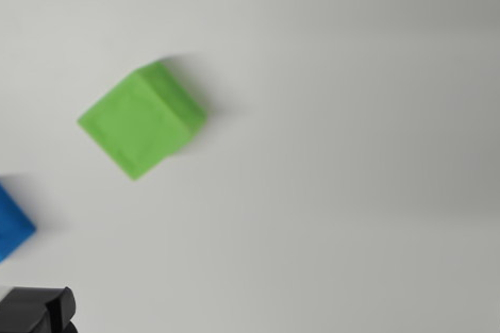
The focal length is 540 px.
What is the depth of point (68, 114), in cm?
40.4
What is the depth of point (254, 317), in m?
0.453
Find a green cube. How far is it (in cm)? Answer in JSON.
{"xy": [140, 119], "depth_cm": 35.5}
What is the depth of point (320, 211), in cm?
42.4
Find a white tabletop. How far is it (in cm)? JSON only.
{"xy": [399, 119], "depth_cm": 40.2}
